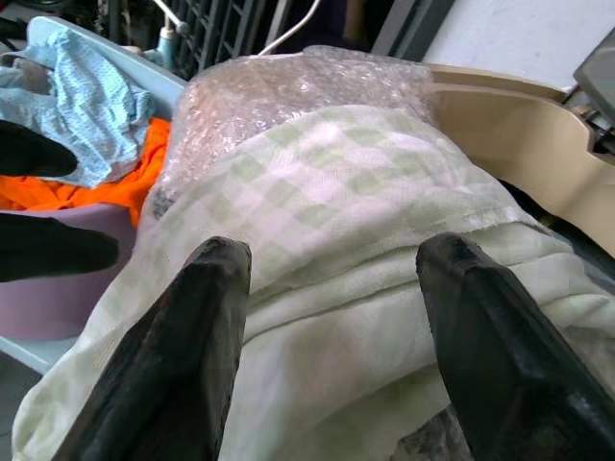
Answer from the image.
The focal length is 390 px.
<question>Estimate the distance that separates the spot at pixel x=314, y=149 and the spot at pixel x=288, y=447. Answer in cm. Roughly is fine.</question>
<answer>11 cm.</answer>
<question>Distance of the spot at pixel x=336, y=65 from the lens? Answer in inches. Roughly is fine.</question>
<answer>9 in.</answer>
